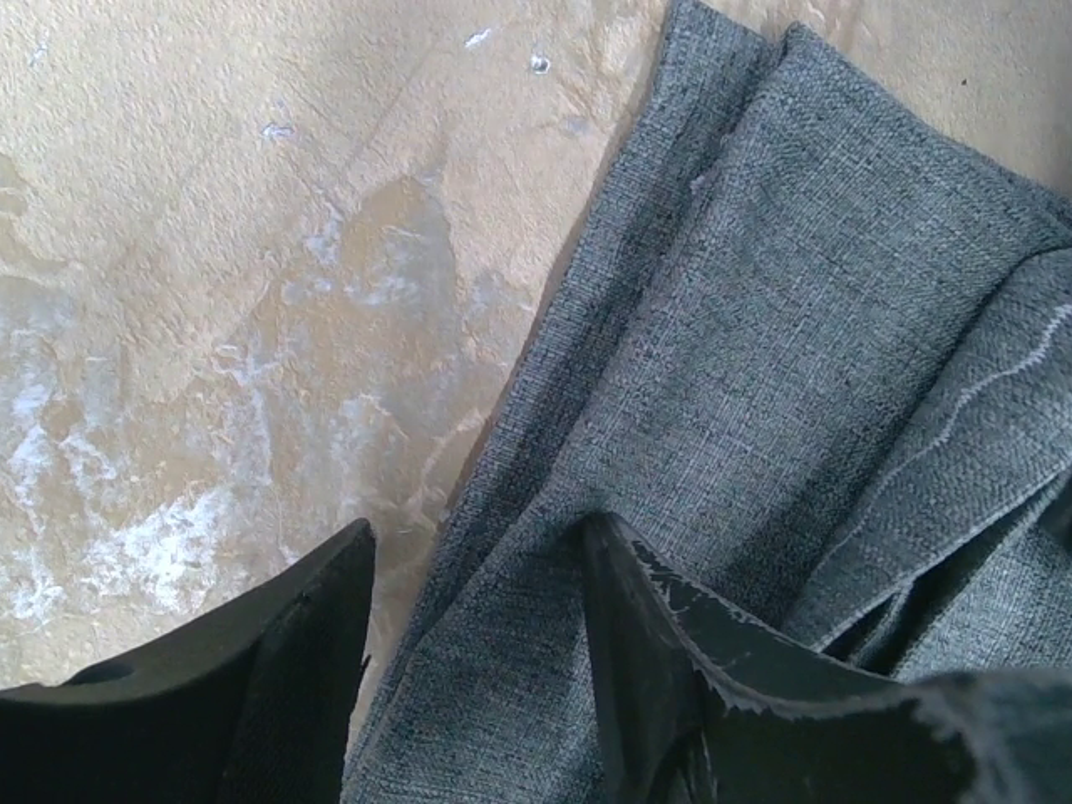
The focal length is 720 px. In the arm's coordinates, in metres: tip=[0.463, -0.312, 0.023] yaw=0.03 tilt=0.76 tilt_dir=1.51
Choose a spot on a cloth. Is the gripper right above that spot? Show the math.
Cloth: pixel (833, 339)
Spot straight below the gripper: (488, 527)
Error right in the image ~ 0.073 m
Error up in the image ~ 0.040 m
Image right, in the arm's axes = (cos(yaw), sin(yaw)) = (cos(0.03), sin(0.03)) = (1.000, 0.030)
Image up, in the arm's axes = (-sin(yaw), cos(yaw)) = (-0.030, 1.000)
Move = error right * image right + error up * image up = 0.073 * (1.000, 0.030) + 0.040 * (-0.030, 1.000) = (0.072, 0.042) m
Goal = tip + move = (0.463, -0.312) + (0.072, 0.042) = (0.535, -0.270) m
Distance to move = sqrt(0.072**2 + 0.042**2) = 0.083 m
Lined up (within 0.02 m)? 0.083 >= 0.02, so no
